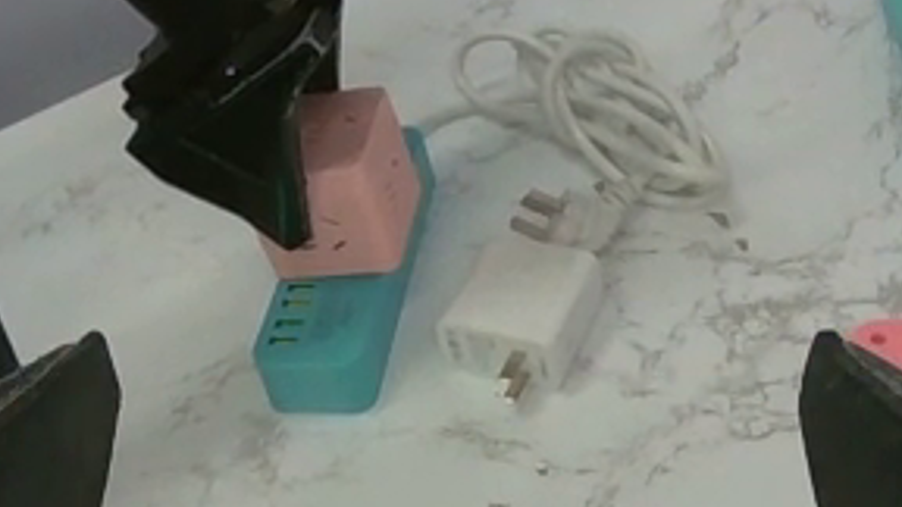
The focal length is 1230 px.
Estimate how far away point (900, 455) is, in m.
0.12
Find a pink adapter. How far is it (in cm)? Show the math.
Location: (355, 145)
Opposite edges: (327, 277), (375, 89)
Apparent span = sqrt((375 - 327)**2 + (277 - 89)**2) = 194 px
Physical span ~ 8.4 cm
Distance from the camera = focal length * physical span / apparent span = 1230 * 8.4 / 194 = 53.3 cm
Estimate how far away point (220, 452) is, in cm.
52.1
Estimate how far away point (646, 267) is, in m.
0.56
